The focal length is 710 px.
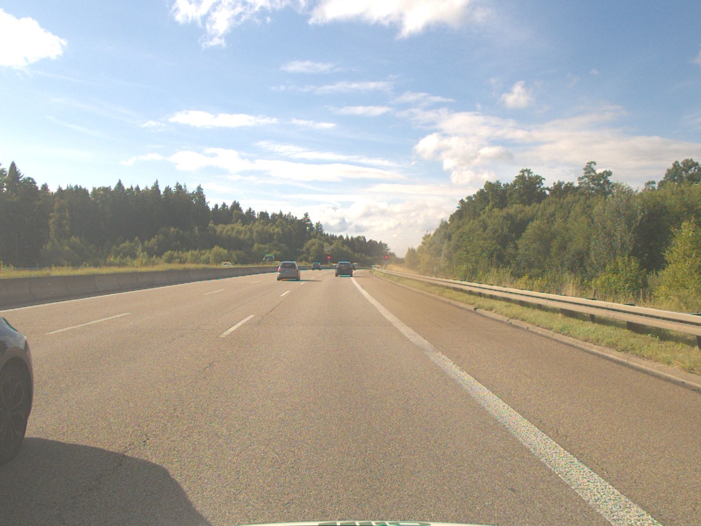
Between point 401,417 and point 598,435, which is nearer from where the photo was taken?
point 598,435

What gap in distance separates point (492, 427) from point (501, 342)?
24.1 feet

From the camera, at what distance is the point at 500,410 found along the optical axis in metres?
7.50

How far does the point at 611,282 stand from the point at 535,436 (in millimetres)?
31450

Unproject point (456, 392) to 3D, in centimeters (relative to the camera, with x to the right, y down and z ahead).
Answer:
(128, 148, 857)

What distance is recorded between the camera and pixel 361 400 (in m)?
7.99

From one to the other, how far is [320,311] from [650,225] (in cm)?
5106

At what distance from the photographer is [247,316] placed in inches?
779

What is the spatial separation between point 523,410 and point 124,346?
753cm

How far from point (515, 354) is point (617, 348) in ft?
7.66

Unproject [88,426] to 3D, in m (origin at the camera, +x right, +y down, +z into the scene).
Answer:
(-2.43, 1.44, 6.52)

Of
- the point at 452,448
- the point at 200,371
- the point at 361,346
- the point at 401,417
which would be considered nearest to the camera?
the point at 452,448

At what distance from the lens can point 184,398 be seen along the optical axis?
308 inches

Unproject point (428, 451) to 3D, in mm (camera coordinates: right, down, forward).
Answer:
(635, 1470, 5804)

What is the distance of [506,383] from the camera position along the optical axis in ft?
30.3

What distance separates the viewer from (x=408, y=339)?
46.9ft

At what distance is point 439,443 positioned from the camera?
19.9 ft

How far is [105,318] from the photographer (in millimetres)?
18234

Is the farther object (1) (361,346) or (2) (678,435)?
(1) (361,346)

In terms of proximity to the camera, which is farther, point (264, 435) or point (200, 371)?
point (200, 371)

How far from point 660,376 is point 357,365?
14.3ft

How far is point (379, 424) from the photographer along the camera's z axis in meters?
6.69

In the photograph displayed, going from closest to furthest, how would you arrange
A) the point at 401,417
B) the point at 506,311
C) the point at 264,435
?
the point at 264,435, the point at 401,417, the point at 506,311
